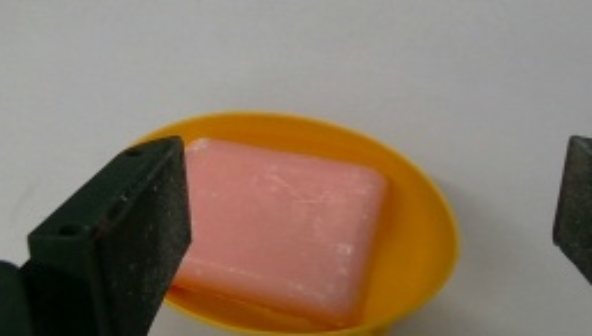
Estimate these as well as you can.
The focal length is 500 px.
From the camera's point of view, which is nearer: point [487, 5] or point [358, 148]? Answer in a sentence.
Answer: Point [358, 148] is in front.
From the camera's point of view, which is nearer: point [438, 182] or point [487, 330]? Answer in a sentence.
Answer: Point [487, 330] is in front.
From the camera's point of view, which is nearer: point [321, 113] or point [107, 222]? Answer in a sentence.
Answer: Point [107, 222] is in front.
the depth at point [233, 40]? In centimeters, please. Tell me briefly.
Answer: Estimated at 28.7 centimetres.
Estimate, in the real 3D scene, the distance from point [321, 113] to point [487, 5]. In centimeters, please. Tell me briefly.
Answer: About 11.0 centimetres, straight-line.
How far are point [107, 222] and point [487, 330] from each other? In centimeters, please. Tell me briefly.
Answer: Around 15.9 centimetres, point to point.
